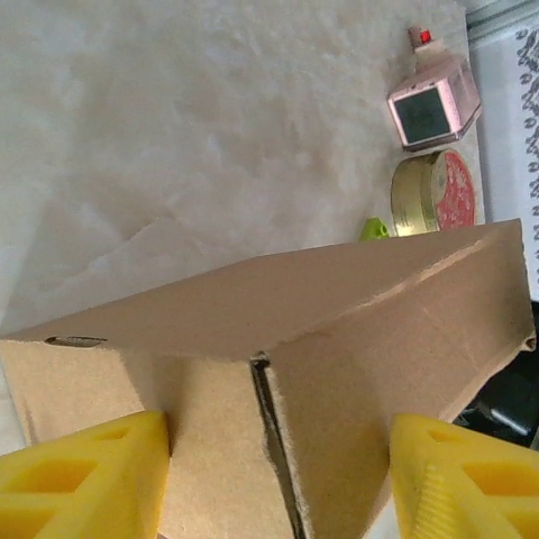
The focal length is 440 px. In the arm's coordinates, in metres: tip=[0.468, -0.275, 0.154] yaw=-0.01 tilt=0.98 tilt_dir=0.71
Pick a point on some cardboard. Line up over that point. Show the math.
Cardboard: pixel (280, 362)
Where the gripper would land: (278, 434)
Gap right in the image ≈ -0.015 m
Gap up in the image ≈ 0.017 m
Image right, in the arm's axes = (cos(yaw), sin(yaw)) = (cos(-0.01), sin(-0.01)) = (1.000, -0.010)
Image up, in the arm's axes = (-sin(yaw), cos(yaw)) = (0.010, 1.000)
Move = gap right × image right + gap up × image up = -0.015 × (1.000, -0.010) + 0.017 × (0.010, 1.000) = (-0.015, 0.017) m
Goal = tip + move = (0.468, -0.275) + (-0.015, 0.017) = (0.453, -0.258) m
Length of the move = √((-0.015)² + 0.017²) = 0.023 m
Lined up already (within 0.02 m)? 0.023 ≥ 0.02, so no
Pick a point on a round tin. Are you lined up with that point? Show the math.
Round tin: pixel (432, 188)
Where the gripper would land: (278, 434)
Gap right in the image ≈ 0.286 m
Gap up in the image ≈ 0.141 m
Image right, in the arm's axes = (cos(yaw), sin(yaw)) = (cos(-0.01), sin(-0.01)) = (1.000, -0.010)
Image up, in the arm's axes = (-sin(yaw), cos(yaw)) = (0.010, 1.000)
Move = gap right × image right + gap up × image up = 0.286 × (1.000, -0.010) + 0.141 × (0.010, 1.000) = (0.287, 0.138) m
Goal = tip + move = (0.468, -0.275) + (0.287, 0.138) = (0.755, -0.137) m
Length of the move = √(0.287² + 0.138²) = 0.318 m
Lined up (within 0.02 m)? 0.318 ≥ 0.02, so no
